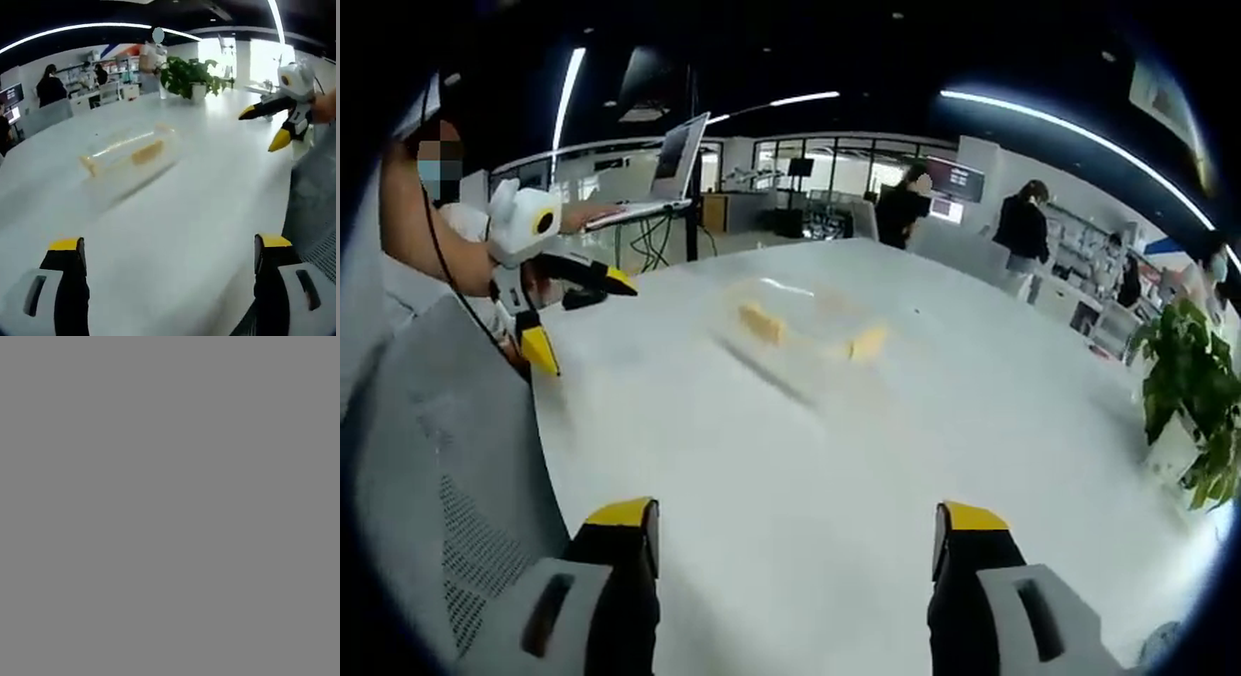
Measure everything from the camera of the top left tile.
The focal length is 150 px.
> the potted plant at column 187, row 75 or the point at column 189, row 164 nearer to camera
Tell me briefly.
Closer: the point at column 189, row 164
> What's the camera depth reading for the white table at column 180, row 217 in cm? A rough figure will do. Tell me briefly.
21 cm from the camera.
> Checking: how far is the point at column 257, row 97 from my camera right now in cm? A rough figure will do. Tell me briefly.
It's roughly 120 cm from the lens.
